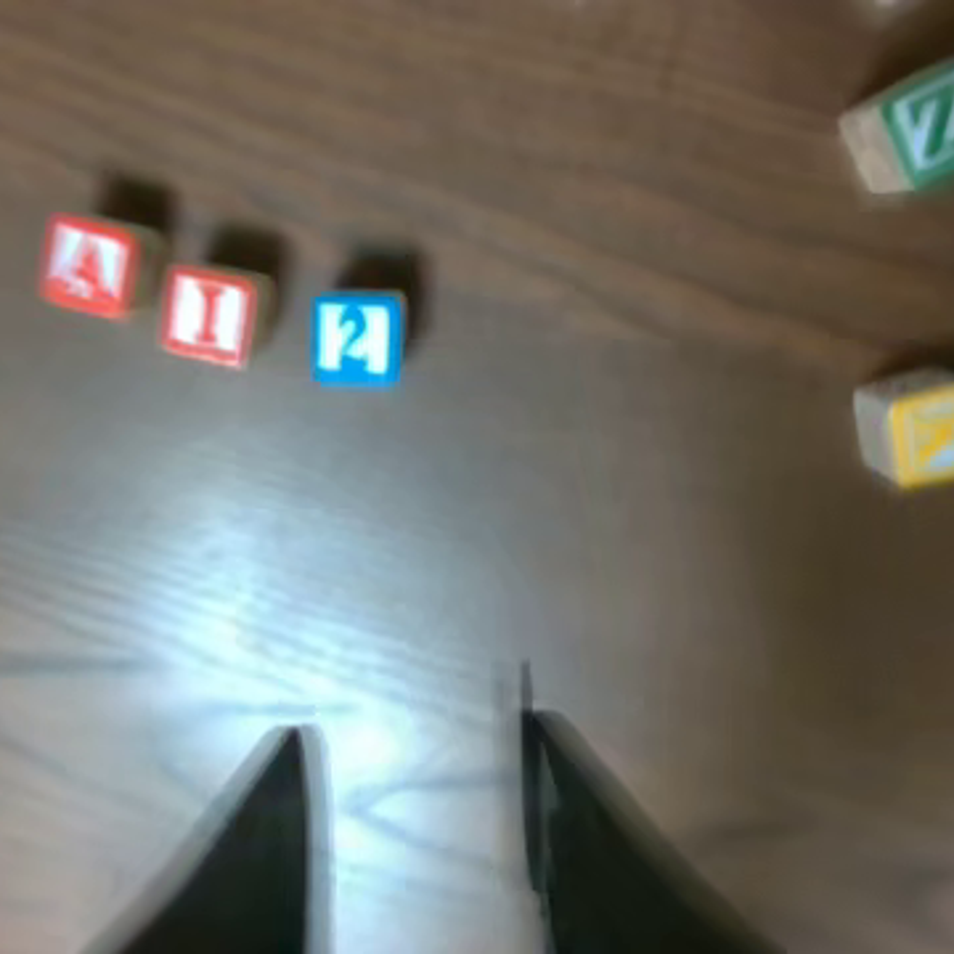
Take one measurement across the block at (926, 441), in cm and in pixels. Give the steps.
True span ≈ 3.9 cm
Opposite edges: (913, 371), (935, 482)
Span in pixels = sqrt((935 - 913)^2 + (482 - 371)^2) = 113 px
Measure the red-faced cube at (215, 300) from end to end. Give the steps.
True span ≈ 3.2 cm
Opposite edges: (204, 359), (222, 268)
Span in pixels = sqrt((222 - 204)^2 + (359 - 268)^2) = 93 px
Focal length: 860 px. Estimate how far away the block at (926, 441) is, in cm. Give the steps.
Distance from the camera = focal length * true span / span in pixels = 860 * 3.9 / 113 = 29.7 cm
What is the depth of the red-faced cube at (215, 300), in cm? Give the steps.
Distance from the camera = focal length * true span / span in pixels = 860 * 3.2 / 93 = 29.6 cm
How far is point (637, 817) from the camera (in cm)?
37.1
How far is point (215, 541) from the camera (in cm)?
35.4
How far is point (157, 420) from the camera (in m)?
0.34
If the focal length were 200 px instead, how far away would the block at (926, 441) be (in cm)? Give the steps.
Distance from the camera = focal length * true span / span in pixels = 200 * 3.9 / 113 = 6.9 cm
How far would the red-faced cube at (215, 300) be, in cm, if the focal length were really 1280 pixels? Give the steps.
Distance from the camera = focal length * true span / span in pixels = 1280 * 3.2 / 93 = 44.0 cm
